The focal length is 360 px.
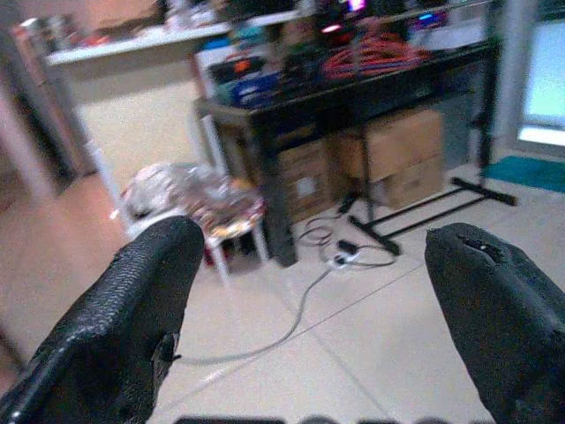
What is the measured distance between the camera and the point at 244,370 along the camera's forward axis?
1.13 m

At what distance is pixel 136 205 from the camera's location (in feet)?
5.30

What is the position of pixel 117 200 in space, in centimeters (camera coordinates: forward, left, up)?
(151.2, 71.3, 4.3)

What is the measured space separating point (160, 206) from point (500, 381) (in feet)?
5.48

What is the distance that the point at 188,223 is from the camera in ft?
0.33

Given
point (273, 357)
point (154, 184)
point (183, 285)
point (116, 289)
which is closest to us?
point (116, 289)

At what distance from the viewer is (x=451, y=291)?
0.297ft

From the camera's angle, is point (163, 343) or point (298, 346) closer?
point (163, 343)

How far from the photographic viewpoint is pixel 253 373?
3.650ft

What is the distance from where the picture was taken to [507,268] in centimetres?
7.3

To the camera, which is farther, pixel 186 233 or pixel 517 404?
pixel 186 233

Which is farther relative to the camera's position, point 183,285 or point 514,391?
point 183,285

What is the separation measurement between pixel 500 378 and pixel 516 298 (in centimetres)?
1.7

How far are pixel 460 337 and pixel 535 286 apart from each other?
1.09 inches

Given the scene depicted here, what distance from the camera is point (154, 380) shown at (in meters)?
0.07

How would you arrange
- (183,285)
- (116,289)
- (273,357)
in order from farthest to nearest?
1. (273,357)
2. (183,285)
3. (116,289)

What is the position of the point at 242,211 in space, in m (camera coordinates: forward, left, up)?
(1.395, 0.176, -0.004)

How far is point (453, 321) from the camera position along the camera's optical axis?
9.3cm

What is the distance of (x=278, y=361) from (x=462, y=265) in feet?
3.77

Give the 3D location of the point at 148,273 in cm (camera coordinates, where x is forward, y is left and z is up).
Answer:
(7.0, 2.7, -1.2)

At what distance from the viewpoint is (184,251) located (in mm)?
89

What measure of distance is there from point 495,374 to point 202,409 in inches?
45.30
